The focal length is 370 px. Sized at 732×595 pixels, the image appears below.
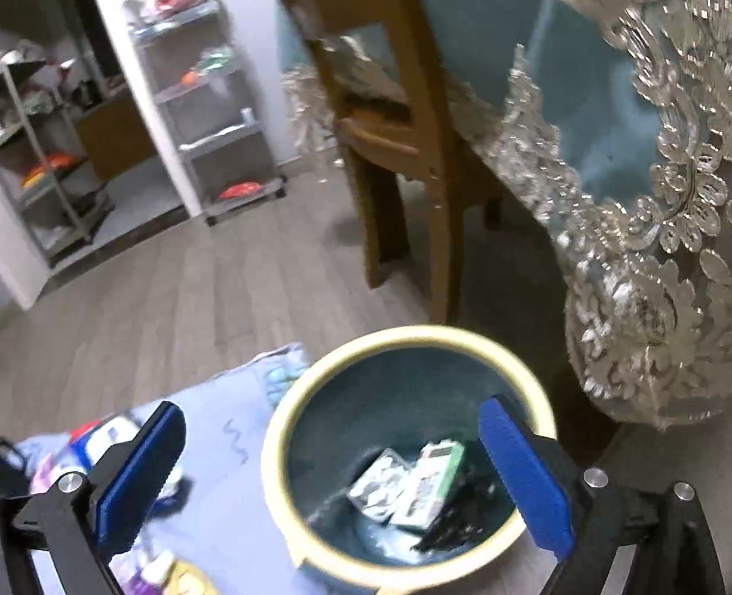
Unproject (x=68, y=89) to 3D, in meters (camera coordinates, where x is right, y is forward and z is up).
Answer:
(-2.534, 2.014, 1.840)

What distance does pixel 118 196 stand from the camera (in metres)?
2.29

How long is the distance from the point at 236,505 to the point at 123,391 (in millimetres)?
689

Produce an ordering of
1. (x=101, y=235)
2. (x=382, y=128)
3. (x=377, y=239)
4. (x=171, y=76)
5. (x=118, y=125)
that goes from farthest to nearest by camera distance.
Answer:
(x=118, y=125)
(x=101, y=235)
(x=171, y=76)
(x=377, y=239)
(x=382, y=128)

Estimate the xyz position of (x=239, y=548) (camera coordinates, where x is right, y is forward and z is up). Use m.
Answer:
(-0.109, 0.261, -0.228)

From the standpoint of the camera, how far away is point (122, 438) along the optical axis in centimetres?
31.6

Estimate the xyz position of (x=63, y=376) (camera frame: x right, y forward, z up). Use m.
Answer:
(-0.964, 0.863, -0.256)

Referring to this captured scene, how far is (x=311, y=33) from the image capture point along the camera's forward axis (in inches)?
18.88

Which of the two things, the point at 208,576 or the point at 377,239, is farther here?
the point at 377,239

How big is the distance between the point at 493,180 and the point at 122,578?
61.1cm

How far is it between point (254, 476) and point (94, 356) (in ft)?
3.09

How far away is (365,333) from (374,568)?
1.849 feet

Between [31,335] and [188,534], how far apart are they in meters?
1.56

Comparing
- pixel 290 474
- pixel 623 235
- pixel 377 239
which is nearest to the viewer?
pixel 623 235

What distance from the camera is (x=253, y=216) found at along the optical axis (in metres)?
1.33

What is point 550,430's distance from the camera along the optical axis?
26.8 centimetres

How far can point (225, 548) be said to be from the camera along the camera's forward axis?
0.26 m

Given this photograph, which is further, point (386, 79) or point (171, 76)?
point (171, 76)

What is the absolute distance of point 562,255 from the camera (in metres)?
0.29

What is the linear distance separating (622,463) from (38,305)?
226.3 cm

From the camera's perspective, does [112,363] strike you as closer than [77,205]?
Yes

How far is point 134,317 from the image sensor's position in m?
1.01

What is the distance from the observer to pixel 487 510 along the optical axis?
1.301 ft
